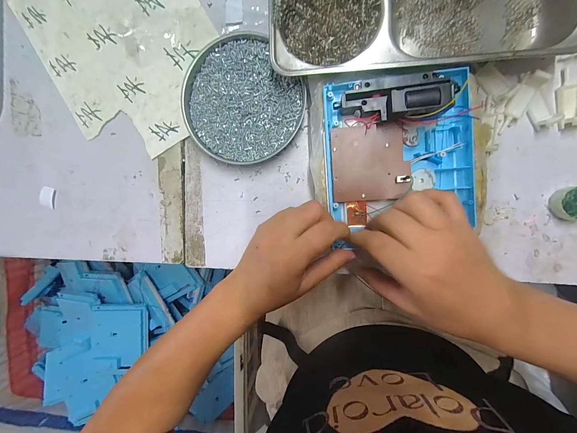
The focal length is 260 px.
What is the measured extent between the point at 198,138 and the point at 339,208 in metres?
0.18

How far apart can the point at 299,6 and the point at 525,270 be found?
1.177ft

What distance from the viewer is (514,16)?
261 millimetres

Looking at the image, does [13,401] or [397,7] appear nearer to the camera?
[397,7]

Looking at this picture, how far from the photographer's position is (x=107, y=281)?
659 mm

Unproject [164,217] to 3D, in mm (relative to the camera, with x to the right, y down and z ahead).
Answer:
(-156, 2, 328)

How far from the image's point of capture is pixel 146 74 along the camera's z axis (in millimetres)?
317

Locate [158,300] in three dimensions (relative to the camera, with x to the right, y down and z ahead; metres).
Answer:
(-0.323, 0.208, 0.652)

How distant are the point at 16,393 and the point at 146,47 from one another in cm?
116.8

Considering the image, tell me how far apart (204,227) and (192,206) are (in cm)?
3.0

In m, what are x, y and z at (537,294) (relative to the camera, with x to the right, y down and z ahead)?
(0.192, 0.060, 0.202)

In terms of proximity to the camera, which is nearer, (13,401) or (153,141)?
(153,141)

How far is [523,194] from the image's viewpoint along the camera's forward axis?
27.7 cm

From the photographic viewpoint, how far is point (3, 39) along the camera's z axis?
347 mm

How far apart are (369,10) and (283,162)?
16.7 cm

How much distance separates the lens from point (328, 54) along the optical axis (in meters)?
0.26

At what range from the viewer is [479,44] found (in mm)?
265

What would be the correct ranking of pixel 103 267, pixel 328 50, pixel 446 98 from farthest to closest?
1. pixel 103 267
2. pixel 328 50
3. pixel 446 98

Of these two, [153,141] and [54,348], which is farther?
[54,348]

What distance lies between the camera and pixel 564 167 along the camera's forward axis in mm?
274

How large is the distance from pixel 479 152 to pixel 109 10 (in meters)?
0.45

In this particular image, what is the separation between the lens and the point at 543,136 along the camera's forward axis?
0.893 ft

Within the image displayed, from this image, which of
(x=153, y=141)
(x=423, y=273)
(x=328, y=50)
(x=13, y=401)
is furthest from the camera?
(x=13, y=401)
